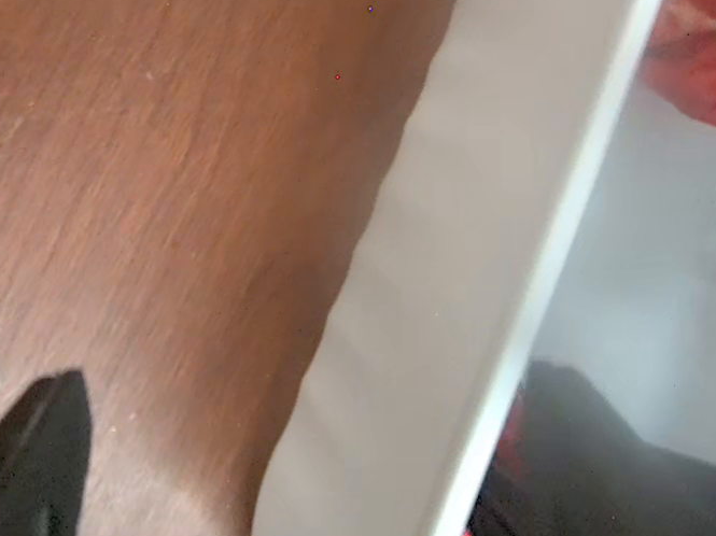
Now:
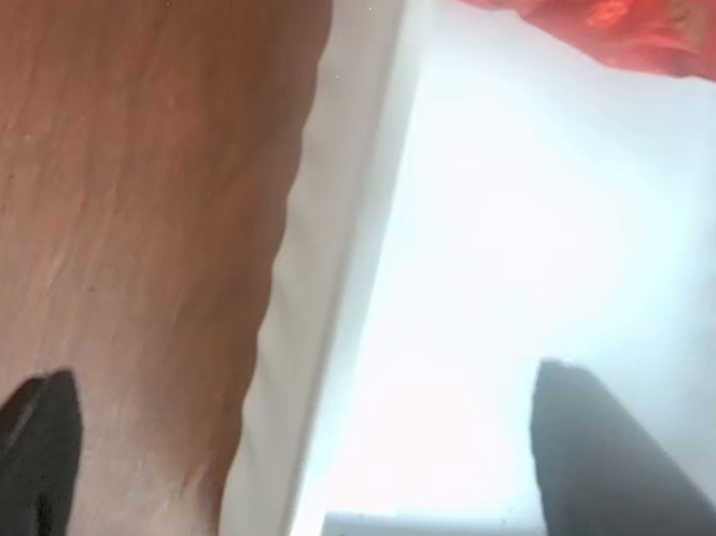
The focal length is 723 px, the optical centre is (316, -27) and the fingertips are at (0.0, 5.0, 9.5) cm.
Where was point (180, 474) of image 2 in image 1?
[219, 447]
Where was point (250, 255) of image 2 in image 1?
[328, 236]
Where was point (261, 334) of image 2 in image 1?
[333, 315]
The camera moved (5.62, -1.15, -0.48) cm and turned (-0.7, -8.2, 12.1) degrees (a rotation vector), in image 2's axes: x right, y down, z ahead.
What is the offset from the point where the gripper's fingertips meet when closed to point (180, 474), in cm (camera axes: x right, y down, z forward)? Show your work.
Match in image 1: (219, 447)
Lens distortion: small
With the camera's turn undone = (219, 447) rotated by (0.7, 8.2, -12.1) degrees = (422, 434)
Parallax in x = 422 - 180 = 242 px
Pixels from centre = 422 - 316 = 106 px
Depth = (focal length × move right - pixels from centre × move ahead) / parallax = (723 × 5.62 - 106 × (-0.48)) / 242 = (4063.26 - (-50.88)) / 242 = 4114.14 / 242 = 17.0 cm
Right of the camera ≈ -3.2 cm
Down from the camera ≈ 11.0 cm
From the fingertips = (right, down, depth) - fingertips = (-3.2, 11.0, 17.0) - (0.0, 5.0, 9.5) = (-3.2, 6.0, 7.5) cm
If I closed now, would that point be between the fingertips? no
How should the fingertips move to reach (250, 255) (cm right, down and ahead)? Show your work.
Match in image 1: (328, 236)
Lens distortion: small
With the camera's turn undone = (328, 236) rotated by (0.7, 8.2, -12.1) degrees = (487, 211)
Parallax in x = 487 - 250 = 237 px
Pixels from centre = 487 - 316 = 171 px
Depth = (focal length × move right - pixels from centre × move ahead) / parallax = (723 × 5.62 - 171 × (-0.48)) / 237 = (4063.26 - (-82.08)) / 237 = 4145.34 / 237 = 17.5 cm
Right of the camera ≈ -1.6 cm
Down from the camera ≈ 6.4 cm
From the fingertips = (right, down, depth) - fingertips = (-1.6, 6.4, 17.5) - (0.0, 5.0, 9.5) = (-1.6, 1.4, 8.0) cm
If I closed now, would that point be between the fingertips? no
